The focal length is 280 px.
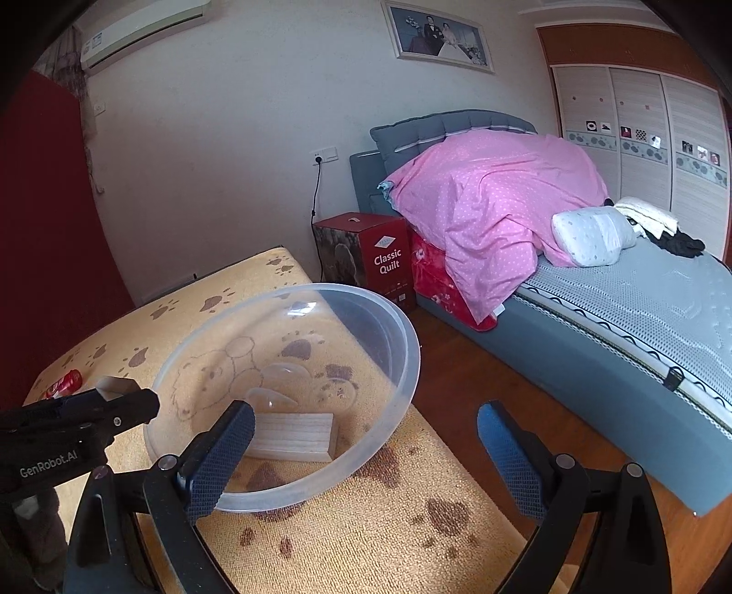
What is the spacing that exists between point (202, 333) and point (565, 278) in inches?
42.35

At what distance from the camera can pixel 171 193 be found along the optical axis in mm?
1163

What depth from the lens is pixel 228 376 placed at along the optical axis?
0.787 feet

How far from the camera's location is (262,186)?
4.595 feet

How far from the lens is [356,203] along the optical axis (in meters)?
1.683

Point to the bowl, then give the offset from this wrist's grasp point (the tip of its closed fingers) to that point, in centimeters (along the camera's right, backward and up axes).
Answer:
[403,334], offset (2.4, -7.1, 2.8)

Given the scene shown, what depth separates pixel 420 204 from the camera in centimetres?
123.1

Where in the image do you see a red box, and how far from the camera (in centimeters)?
(366, 251), 125.5 centimeters

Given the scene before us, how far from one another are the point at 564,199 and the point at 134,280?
7.488 feet

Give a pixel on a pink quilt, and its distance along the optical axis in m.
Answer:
(494, 206), 0.862 m

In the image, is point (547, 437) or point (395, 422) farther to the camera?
point (547, 437)

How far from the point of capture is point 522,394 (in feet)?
3.111

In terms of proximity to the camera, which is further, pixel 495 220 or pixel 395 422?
pixel 495 220

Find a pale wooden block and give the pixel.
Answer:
[293, 437]

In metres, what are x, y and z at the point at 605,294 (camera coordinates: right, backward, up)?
(0.823, -0.722, 0.096)

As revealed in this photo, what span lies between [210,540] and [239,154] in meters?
1.686

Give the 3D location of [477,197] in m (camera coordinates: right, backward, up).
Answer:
(0.404, -0.915, 0.463)

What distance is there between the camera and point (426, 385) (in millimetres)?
1086

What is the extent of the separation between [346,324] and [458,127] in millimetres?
1927

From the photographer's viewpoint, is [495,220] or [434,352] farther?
[434,352]

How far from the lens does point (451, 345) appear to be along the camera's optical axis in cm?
125.4
